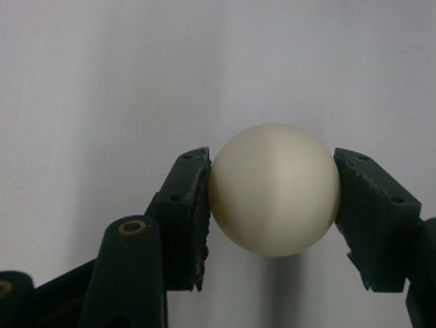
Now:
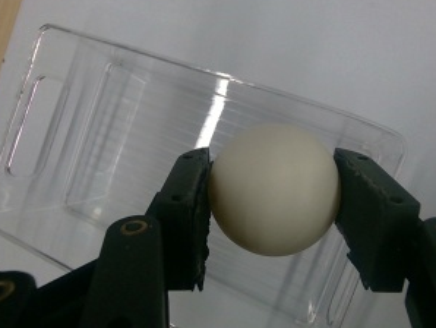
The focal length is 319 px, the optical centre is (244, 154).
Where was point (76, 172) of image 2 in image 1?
out of view
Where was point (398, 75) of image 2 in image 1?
out of view
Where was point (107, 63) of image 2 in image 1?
out of view
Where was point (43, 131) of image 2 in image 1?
out of view
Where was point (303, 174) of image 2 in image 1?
moved
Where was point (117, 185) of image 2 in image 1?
out of view
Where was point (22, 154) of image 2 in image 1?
out of view
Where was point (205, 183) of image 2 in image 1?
on the gripper
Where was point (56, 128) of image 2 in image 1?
out of view
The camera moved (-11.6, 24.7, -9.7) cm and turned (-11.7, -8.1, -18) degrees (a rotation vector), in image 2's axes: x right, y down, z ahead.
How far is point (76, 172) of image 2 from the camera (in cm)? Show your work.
In image 1: out of view, so can't triangulate
Depth ≈ 31.2 cm
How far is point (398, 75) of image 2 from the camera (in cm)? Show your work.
In image 1: out of view, so can't triangulate
Depth ≈ 24.7 cm
